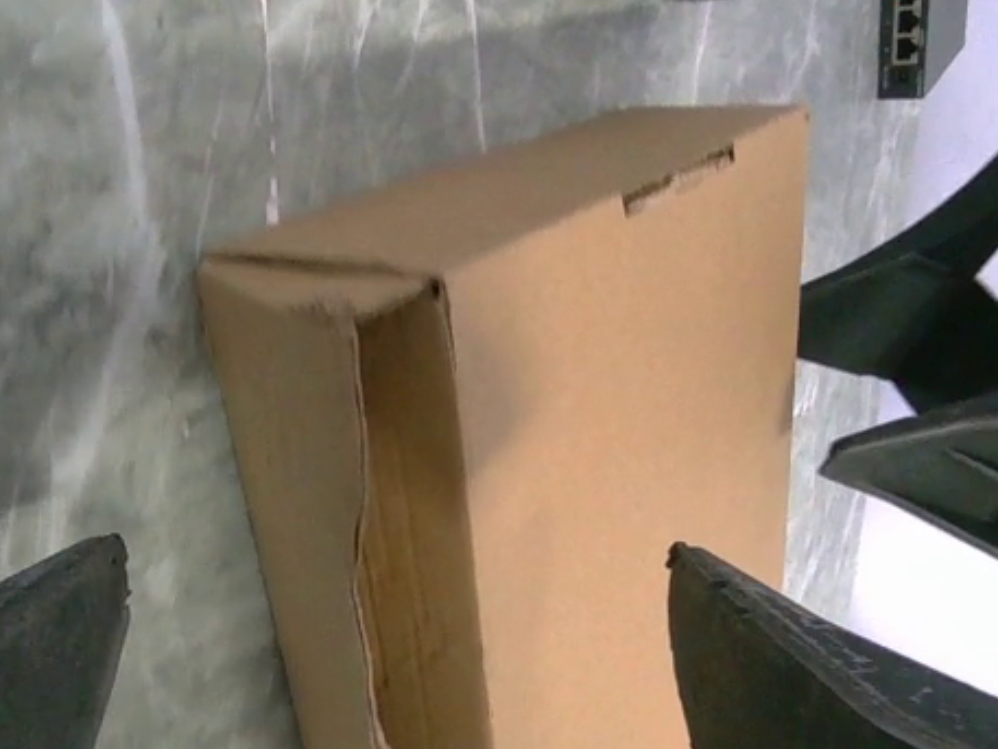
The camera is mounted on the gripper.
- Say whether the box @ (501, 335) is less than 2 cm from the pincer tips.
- no
